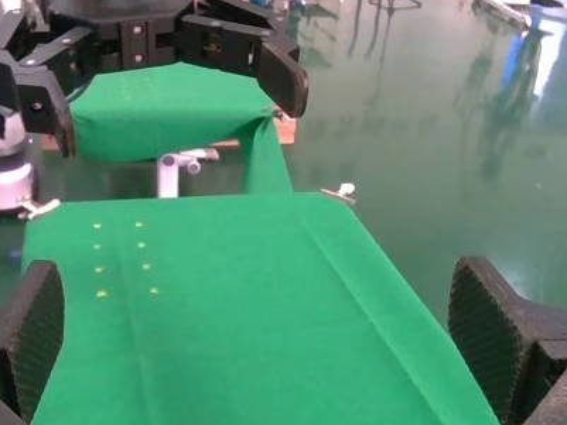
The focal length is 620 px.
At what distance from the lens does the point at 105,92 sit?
158.3cm

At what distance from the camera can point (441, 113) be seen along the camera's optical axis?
3300 millimetres

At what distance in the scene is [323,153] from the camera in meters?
2.835

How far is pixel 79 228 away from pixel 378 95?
2696 millimetres

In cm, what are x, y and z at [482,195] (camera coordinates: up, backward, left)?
(6.5, -257.2, -79.0)

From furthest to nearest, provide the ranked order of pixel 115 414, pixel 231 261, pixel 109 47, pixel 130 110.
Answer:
pixel 130 110 > pixel 231 261 > pixel 115 414 > pixel 109 47

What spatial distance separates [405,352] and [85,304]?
0.436 m

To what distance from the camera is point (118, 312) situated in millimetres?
830

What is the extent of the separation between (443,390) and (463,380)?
0.104 ft

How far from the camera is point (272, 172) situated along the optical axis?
1592 mm

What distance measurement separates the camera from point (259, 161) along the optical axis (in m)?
1.614

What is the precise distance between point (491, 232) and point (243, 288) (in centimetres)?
164.6

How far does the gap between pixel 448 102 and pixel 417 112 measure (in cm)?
25.0

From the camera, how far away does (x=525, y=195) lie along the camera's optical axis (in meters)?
2.589

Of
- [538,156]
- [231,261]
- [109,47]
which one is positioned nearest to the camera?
[109,47]

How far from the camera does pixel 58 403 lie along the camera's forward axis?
26.59 inches

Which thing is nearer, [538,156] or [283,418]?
[283,418]

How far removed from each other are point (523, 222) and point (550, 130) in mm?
957

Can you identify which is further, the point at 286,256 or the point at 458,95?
the point at 458,95

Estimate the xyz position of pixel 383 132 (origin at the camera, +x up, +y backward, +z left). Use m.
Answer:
(0.386, -3.063, -0.474)

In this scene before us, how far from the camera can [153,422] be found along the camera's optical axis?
0.670 meters

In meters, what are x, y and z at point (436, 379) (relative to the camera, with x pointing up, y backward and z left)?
(-0.206, -0.774, -0.186)

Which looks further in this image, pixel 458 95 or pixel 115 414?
pixel 458 95
